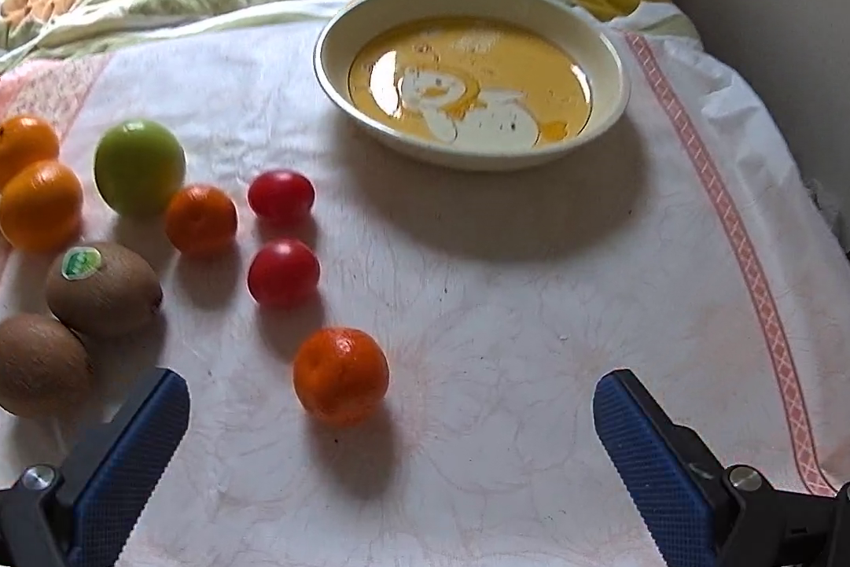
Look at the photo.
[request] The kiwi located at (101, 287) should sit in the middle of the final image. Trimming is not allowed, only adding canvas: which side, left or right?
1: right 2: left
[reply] 2
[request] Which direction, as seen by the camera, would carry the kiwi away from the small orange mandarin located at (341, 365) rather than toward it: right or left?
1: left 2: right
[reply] 1
